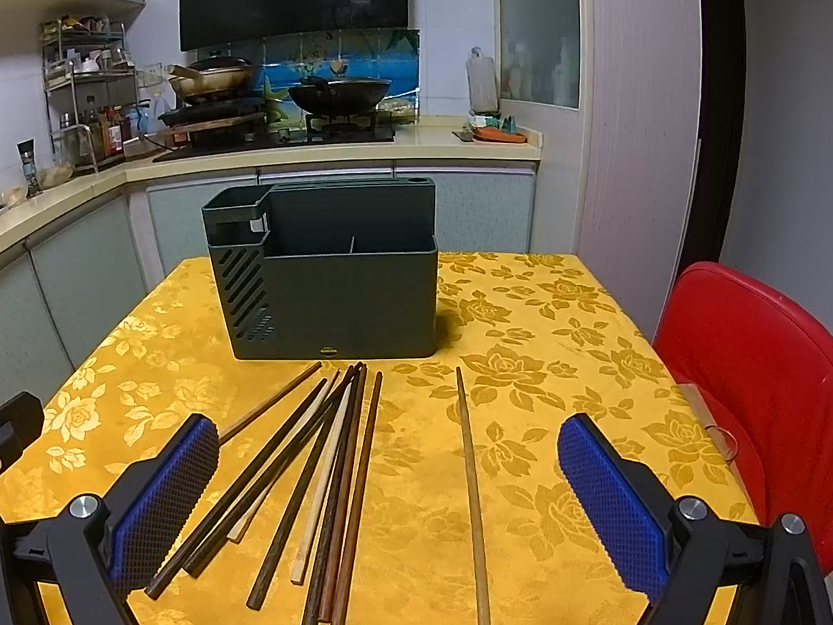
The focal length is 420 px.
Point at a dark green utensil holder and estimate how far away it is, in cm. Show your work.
Pixel: (329, 290)
Edge pixels: (214, 275), (437, 265)
Size in the image = √((437 − 214)² + (275 − 265)²) = 223 px
Real size ≈ 20.7 cm
Distance from the camera = focal length × real size / size in the image = 420 × 20.7 / 223 = 39.0 cm
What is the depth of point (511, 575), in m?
0.213
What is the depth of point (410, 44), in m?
1.355
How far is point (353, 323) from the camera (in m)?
0.399
